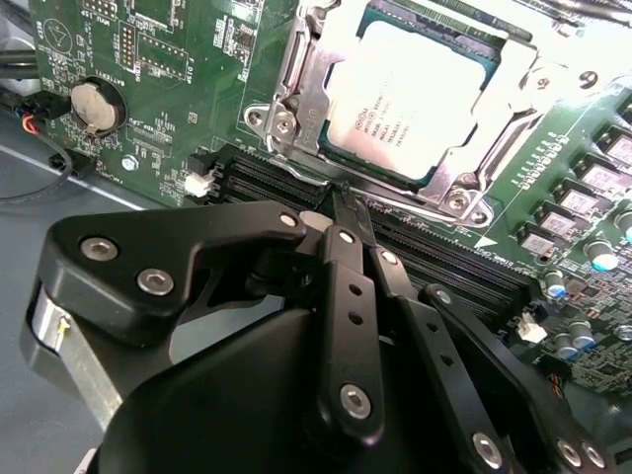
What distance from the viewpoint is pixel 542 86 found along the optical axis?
117mm

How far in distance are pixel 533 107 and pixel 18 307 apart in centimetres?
18.6

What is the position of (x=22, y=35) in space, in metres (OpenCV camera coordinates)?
(-0.132, -0.090, 0.175)

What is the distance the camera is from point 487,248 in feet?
0.525

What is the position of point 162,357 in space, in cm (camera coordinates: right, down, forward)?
(-2.8, 2.3, 7.1)

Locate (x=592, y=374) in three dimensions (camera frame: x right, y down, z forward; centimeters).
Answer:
(13.4, 6.8, 18.6)

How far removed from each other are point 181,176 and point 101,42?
60 mm

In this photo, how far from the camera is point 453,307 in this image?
0.389 ft

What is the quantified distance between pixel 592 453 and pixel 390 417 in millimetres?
47

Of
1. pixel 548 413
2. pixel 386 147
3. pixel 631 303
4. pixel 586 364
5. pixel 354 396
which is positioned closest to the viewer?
pixel 354 396

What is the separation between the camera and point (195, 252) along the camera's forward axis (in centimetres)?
8.4

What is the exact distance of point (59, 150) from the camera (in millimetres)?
169

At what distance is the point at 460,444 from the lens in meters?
0.066

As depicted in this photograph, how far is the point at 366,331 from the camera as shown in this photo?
0.270 feet

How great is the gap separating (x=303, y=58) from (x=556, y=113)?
8.3 cm

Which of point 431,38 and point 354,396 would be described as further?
point 431,38

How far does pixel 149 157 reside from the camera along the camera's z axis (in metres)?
0.177

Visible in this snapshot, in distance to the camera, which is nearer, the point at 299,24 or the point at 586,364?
the point at 299,24

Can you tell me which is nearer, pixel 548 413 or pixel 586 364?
pixel 548 413

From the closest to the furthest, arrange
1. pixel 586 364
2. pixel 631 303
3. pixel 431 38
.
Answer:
pixel 431 38 < pixel 631 303 < pixel 586 364

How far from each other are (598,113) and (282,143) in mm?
106

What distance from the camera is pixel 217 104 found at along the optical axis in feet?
0.501

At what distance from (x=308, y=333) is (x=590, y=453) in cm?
6.5
